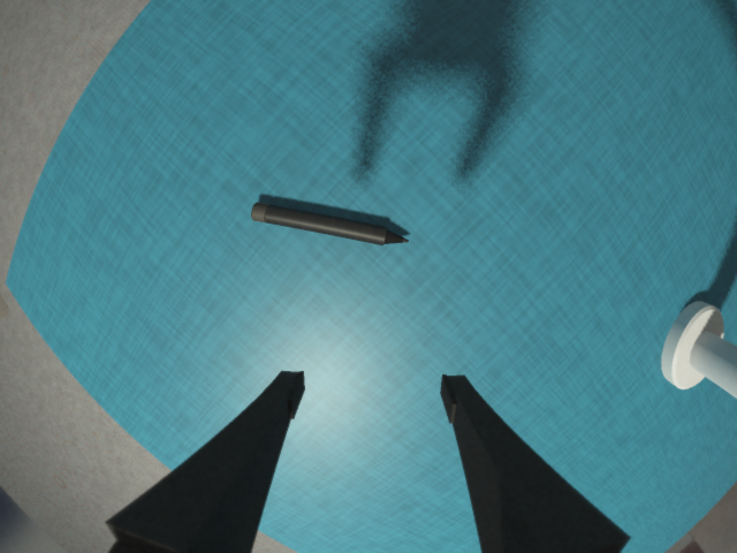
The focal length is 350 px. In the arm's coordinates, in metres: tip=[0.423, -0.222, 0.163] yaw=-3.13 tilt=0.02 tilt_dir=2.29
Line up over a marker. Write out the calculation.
Marker: pixel (325, 224)
Where the gripper would land: (373, 297)
Error right in the picture ≈ -0.031 m
Error up in the picture ≈ 0.050 m
Picture right, in the arm's axes = (cos(yaw), sin(yaw)) = (cos(-3.13), sin(-3.13)) = (-1.000, -0.012)
Picture up, in the arm's axes = (-sin(yaw), cos(yaw)) = (0.012, -1.000)
Move = error right · picture right + error up · picture up = -0.031 · (-1.000, -0.012) + 0.050 · (0.012, -1.000) = (0.032, -0.050) m
New position = tip + move = (0.423, -0.222) + (0.032, -0.050) = (0.455, -0.272) m
Distance to move = √(0.032² + (-0.050)²) = 0.059 m
Lined up before moving (within 0.02 m)? 0.059 ≥ 0.02, so no
